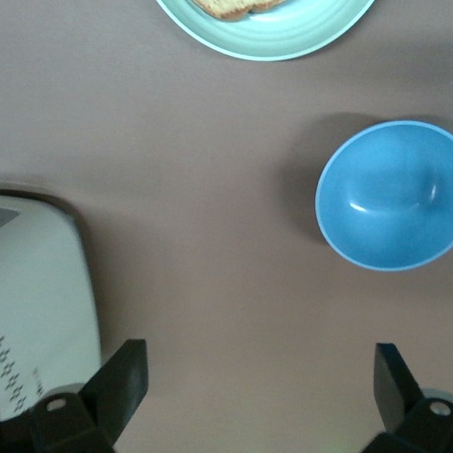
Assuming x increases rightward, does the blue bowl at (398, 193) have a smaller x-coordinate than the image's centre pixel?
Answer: No.
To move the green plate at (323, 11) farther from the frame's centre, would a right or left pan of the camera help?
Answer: Left.
